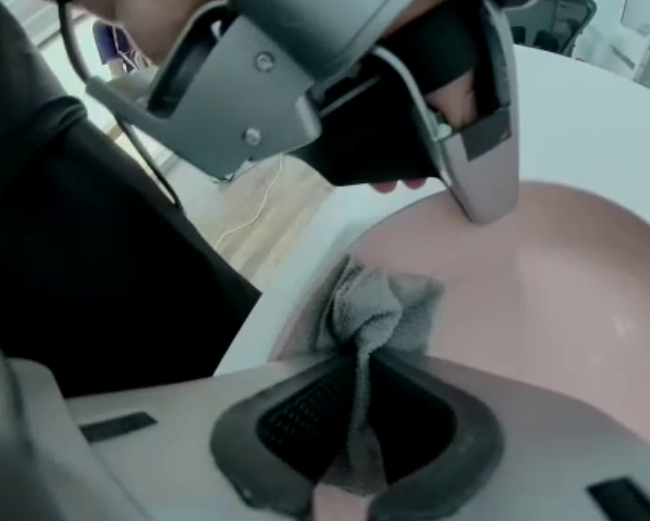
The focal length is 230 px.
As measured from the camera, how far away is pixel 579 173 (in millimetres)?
123

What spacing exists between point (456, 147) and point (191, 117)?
0.107 metres

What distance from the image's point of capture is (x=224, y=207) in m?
1.567

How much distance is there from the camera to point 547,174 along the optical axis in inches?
5.31

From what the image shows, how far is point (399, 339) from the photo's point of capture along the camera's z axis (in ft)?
0.308

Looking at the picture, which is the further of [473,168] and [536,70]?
[536,70]

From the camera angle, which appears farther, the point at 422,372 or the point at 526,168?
the point at 526,168

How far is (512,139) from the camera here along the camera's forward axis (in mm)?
73

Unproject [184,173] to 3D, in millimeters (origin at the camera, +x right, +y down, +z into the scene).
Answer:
(-1309, -745, 1942)

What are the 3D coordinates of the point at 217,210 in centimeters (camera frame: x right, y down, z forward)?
(-75.1, -33.0, 157.6)

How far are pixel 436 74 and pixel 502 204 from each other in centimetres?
8.0

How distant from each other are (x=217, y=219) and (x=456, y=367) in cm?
168.9

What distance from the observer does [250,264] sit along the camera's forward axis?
131.1cm

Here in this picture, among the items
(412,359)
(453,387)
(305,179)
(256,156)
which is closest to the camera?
(453,387)

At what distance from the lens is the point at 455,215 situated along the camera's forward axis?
0.361 feet

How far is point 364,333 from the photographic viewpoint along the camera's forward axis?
8.9 centimetres

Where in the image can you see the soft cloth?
(376, 309)

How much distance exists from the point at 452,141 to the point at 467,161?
14 mm
